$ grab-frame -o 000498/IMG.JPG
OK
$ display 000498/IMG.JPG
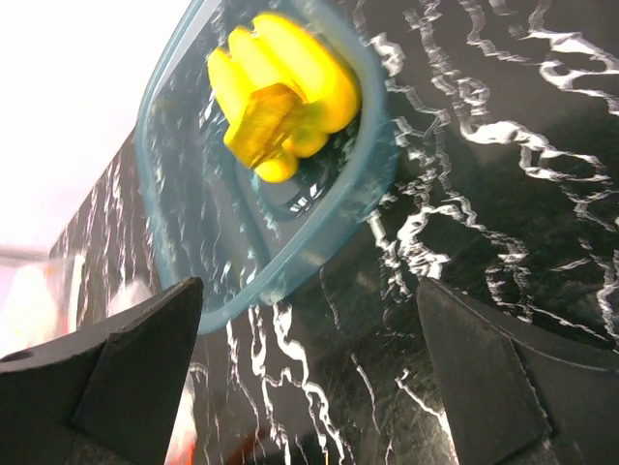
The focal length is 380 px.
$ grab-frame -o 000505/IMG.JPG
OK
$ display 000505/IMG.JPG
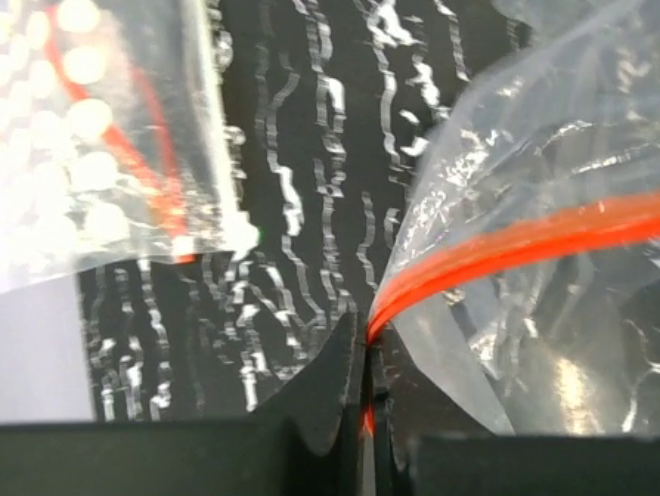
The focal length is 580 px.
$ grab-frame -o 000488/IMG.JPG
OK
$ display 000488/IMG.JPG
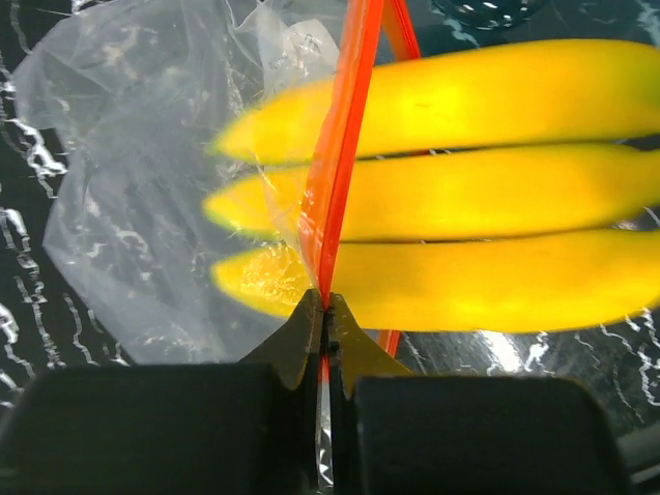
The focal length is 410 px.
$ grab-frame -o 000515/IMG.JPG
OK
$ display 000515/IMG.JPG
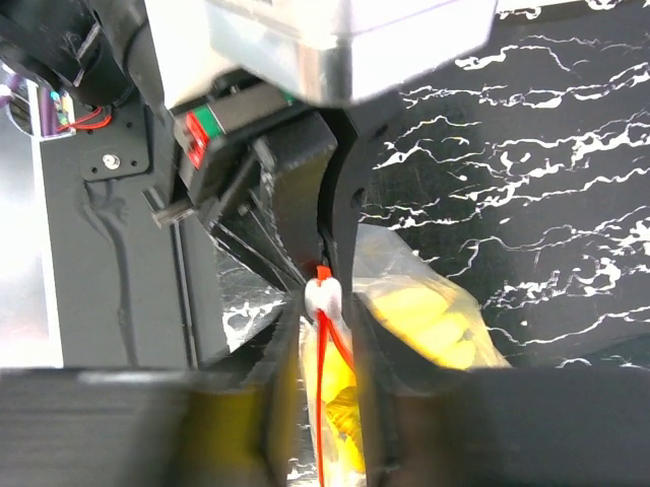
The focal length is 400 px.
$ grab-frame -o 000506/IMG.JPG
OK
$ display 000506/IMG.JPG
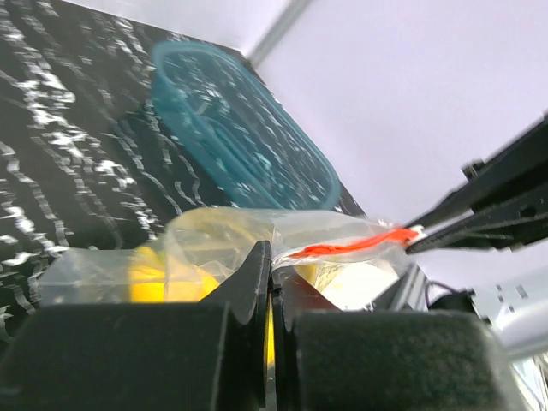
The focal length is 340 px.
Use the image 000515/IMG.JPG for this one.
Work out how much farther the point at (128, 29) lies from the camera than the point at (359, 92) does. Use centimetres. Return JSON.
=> {"estimate_cm": 6.6}
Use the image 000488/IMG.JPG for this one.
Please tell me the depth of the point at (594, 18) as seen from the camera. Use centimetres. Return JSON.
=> {"estimate_cm": 26.0}
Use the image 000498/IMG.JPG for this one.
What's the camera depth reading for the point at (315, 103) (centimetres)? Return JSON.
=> {"estimate_cm": 28.2}
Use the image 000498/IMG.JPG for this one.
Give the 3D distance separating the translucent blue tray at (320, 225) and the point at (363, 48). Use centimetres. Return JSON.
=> {"estimate_cm": 10.6}
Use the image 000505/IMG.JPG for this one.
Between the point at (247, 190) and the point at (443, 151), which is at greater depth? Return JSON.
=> {"estimate": "point at (247, 190)"}
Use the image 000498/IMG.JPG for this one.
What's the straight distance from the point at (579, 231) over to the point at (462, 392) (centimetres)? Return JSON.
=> {"estimate_cm": 14.3}
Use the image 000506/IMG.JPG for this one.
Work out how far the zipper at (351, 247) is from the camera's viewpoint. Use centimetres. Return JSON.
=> {"estimate_cm": 20.3}
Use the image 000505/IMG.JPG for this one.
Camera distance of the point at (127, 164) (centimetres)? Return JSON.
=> {"estimate_cm": 45.4}
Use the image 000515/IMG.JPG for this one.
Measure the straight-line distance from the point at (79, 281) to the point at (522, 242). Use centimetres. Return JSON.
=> {"estimate_cm": 44.0}
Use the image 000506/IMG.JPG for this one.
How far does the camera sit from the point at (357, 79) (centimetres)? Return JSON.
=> {"estimate_cm": 84.4}
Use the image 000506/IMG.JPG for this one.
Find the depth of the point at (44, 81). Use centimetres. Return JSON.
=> {"estimate_cm": 40.8}
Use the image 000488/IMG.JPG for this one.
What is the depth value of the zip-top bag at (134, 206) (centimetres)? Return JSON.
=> {"estimate_cm": 32.1}
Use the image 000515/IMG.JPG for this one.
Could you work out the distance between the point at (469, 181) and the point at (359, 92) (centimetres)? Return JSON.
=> {"estimate_cm": 36.3}
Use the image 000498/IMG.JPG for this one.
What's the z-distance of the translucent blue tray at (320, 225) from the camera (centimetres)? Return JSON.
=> {"estimate_cm": 21.7}
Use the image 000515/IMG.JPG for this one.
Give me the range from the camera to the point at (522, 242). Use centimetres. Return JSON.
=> {"estimate_cm": 39.4}
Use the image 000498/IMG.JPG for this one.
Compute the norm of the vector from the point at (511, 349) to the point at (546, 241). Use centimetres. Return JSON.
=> {"estimate_cm": 15.5}
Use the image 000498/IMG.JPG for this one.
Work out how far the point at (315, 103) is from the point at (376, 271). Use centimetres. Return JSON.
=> {"estimate_cm": 13.3}
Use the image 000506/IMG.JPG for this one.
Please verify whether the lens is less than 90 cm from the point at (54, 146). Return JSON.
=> {"estimate": true}
